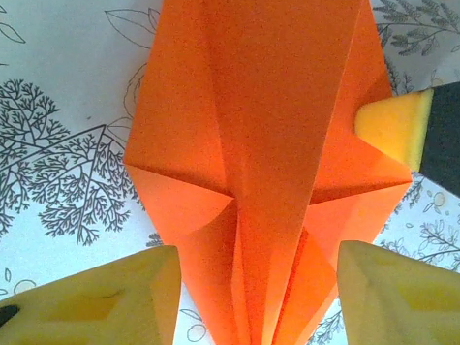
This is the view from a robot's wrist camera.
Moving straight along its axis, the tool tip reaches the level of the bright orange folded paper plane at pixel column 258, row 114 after 6.7 cm.
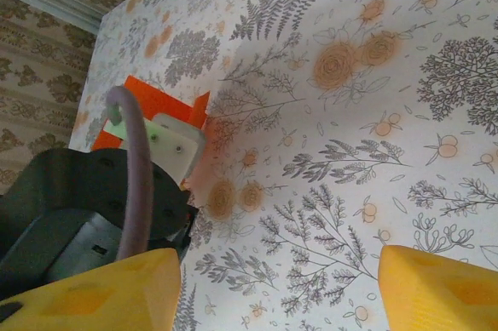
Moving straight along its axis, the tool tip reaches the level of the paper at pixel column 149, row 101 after 26.9 cm.
